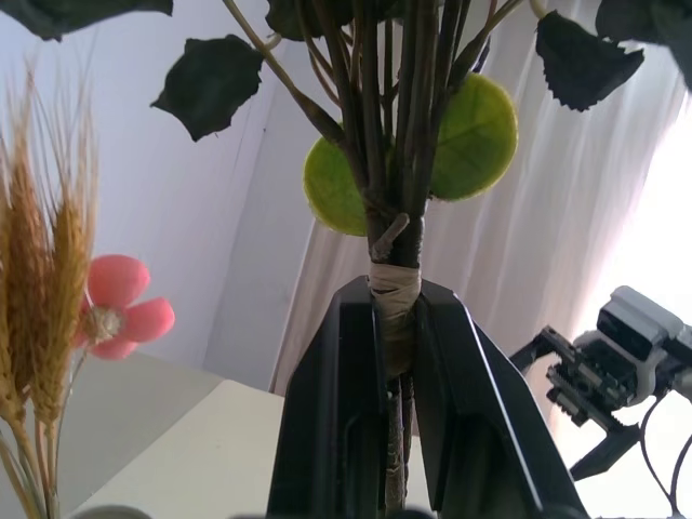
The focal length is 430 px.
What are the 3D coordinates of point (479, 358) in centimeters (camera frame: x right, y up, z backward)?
(2.1, -1.6, -6.9)

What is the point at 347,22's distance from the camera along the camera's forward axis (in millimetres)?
79

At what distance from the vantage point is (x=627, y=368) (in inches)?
13.08

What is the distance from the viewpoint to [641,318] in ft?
1.043

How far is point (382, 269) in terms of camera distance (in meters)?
0.086

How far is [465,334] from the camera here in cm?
7.4

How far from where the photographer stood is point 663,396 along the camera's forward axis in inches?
13.84

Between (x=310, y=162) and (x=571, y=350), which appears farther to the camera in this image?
(x=571, y=350)

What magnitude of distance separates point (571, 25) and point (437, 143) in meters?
0.052

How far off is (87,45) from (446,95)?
2.823ft

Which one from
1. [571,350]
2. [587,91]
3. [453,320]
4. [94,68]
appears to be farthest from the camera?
[94,68]

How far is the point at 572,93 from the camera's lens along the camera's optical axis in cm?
10.3

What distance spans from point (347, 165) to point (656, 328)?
12.97 inches

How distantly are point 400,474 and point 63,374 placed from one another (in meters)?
0.142

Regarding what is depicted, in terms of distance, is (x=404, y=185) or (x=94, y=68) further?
(x=94, y=68)

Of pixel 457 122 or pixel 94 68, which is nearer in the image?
pixel 457 122

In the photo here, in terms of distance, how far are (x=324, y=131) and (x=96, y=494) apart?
1.606ft

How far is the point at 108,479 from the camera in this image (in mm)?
447

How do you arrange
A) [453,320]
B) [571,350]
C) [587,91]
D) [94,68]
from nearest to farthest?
[453,320]
[587,91]
[571,350]
[94,68]

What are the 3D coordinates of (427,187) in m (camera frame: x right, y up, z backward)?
(0.015, 0.014, -0.081)

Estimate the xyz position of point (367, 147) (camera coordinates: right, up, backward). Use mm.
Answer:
(4, 22, -82)

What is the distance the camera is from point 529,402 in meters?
0.064

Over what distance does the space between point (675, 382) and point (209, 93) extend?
41.3 cm
